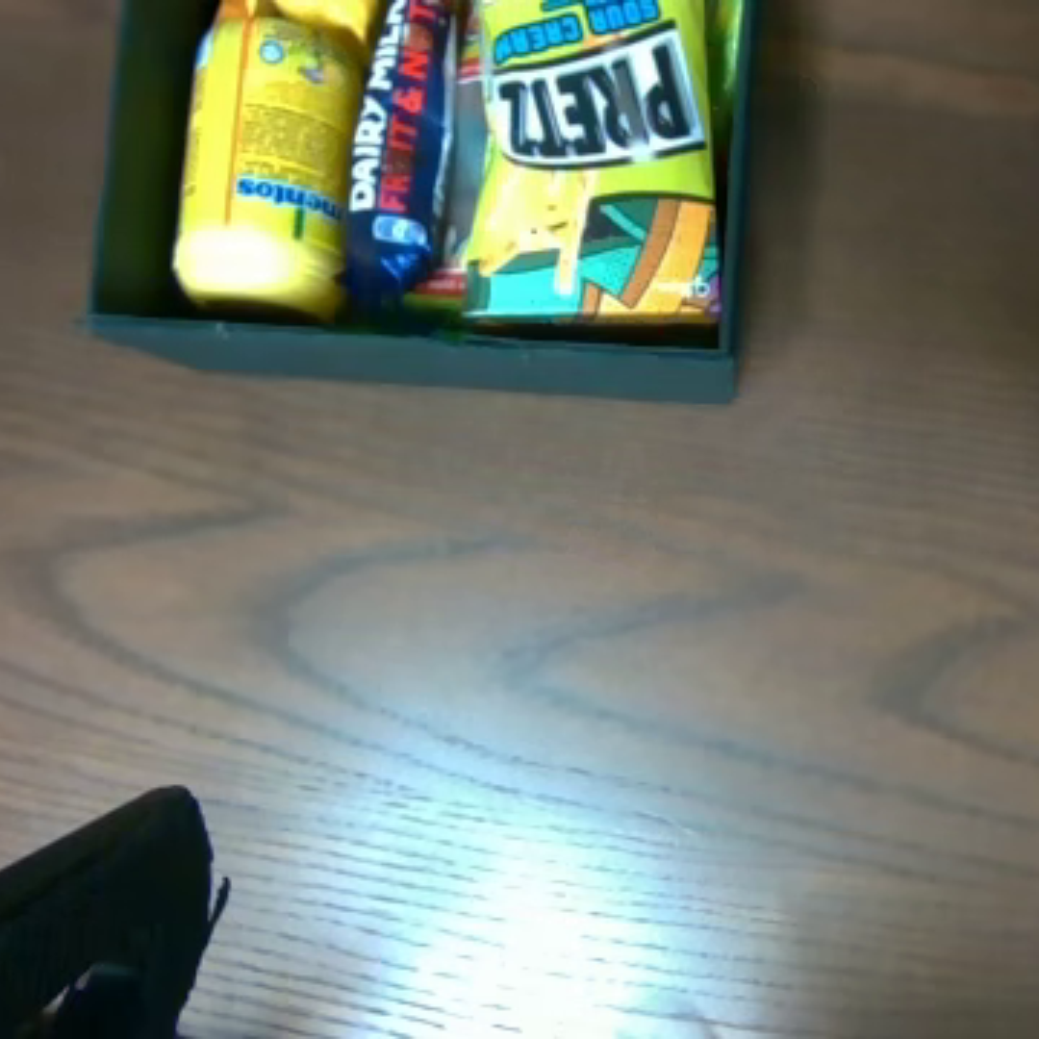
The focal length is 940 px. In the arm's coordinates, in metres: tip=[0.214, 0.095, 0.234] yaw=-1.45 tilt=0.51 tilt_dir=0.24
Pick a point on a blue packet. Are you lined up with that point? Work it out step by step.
Blue packet: at (405, 119)
Spot straight below the gripper: (696, 667)
Error right in the picture ≈ -0.095 m
Error up in the picture ≈ 0.180 m
Picture right, in the arm's axes = (cos(yaw), sin(yaw)) = (cos(-1.45), sin(-1.45)) = (0.121, -0.993)
Picture up, in the arm's axes = (-sin(yaw), cos(yaw)) = (0.993, 0.121)
Move = error right * picture right + error up * picture up = -0.095 * (0.121, -0.993) + 0.180 * (0.993, 0.121) = (0.167, 0.116) m
New position = tip + move = (0.214, 0.095) + (0.167, 0.116) = (0.381, 0.211) m
Length of the move = sqrt(0.167^2 + 0.116^2) = 0.203 m
Lined up (within 0.02 m)? 0.203 >= 0.02, so no
